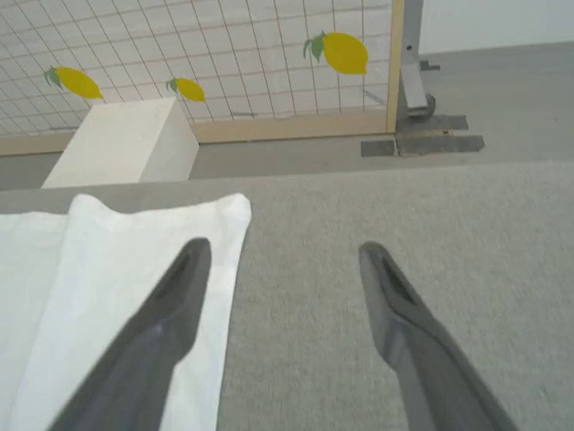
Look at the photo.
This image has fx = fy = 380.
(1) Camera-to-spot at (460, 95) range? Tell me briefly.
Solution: About 888 millimetres.
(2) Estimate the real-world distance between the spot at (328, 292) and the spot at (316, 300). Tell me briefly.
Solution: Roughly 9 millimetres.
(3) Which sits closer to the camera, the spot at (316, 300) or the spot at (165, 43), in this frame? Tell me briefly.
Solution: The spot at (316, 300), by the look of it.
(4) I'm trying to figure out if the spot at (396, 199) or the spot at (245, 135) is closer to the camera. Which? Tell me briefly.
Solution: I'd say the spot at (396, 199).
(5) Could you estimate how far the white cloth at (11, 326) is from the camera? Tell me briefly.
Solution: The white cloth at (11, 326) sits about 261 millimetres away.
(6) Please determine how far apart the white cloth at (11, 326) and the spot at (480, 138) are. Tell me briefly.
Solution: Estimated: 843 millimetres.
